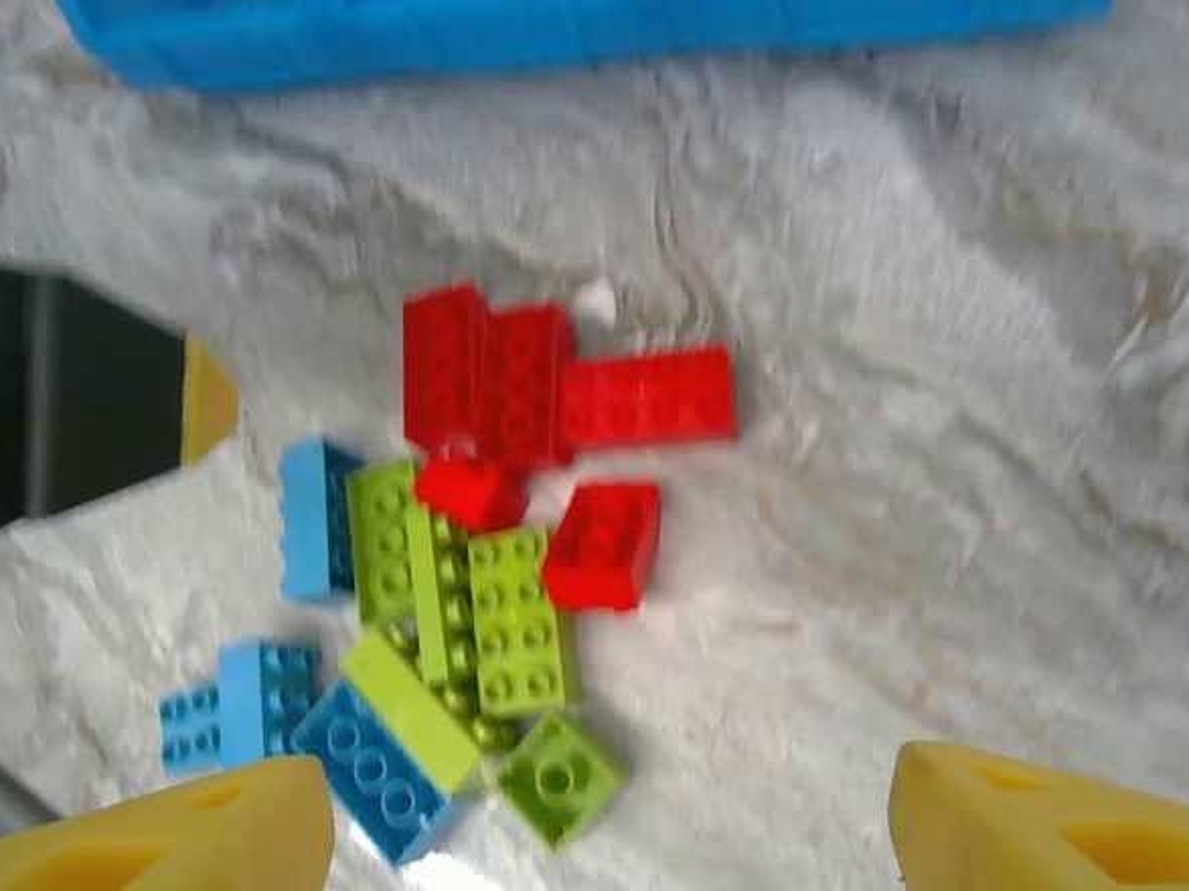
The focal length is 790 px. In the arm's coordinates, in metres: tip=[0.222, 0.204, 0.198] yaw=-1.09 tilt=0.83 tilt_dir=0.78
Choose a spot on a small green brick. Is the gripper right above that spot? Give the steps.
Small green brick: at (562, 774)
Going straight down, the gripper lands at: (782, 768)
Error right in the picture ≈ -0.070 m
Error up in the picture ≈ -0.001 m
Picture right, in the arm's axes = (cos(yaw), sin(yaw)) = (cos(-1.09), sin(-1.09)) = (0.462, -0.887)
Picture up, in the arm's axes = (-sin(yaw), cos(yaw)) = (0.887, 0.462)
Move = error right × picture right + error up × picture up = -0.070 × (0.462, -0.887) + (-0.001) × (0.887, 0.462) = (-0.033, 0.062) m
Target = tip + move = (0.222, 0.204) + (-0.033, 0.062) = (0.189, 0.266) m
Length of the move = √((-0.033)² + 0.062²) = 0.070 m
Lined up (within 0.02 m)? 0.070 ≥ 0.02, so no
